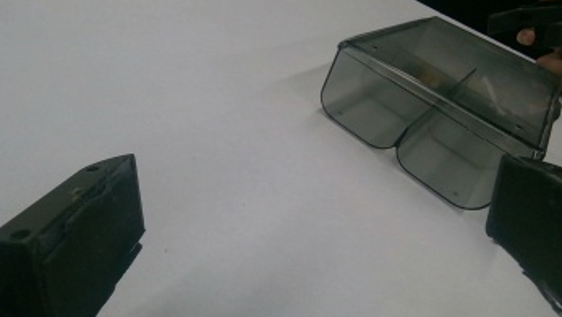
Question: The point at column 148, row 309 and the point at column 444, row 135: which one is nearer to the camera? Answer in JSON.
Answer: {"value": "point at column 148, row 309"}

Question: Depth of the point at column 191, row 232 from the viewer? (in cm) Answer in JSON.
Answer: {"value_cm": 14.3}

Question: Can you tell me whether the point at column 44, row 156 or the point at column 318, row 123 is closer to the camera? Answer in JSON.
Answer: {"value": "point at column 44, row 156"}

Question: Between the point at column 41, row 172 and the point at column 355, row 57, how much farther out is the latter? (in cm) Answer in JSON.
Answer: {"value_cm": 7.0}

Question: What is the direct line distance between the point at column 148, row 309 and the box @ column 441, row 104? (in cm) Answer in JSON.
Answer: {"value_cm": 17.1}

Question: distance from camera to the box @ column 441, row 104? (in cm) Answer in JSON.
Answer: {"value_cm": 19.2}

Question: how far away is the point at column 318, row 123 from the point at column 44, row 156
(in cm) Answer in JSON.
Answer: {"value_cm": 15.3}

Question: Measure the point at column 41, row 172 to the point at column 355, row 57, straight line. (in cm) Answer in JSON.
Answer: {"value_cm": 17.2}

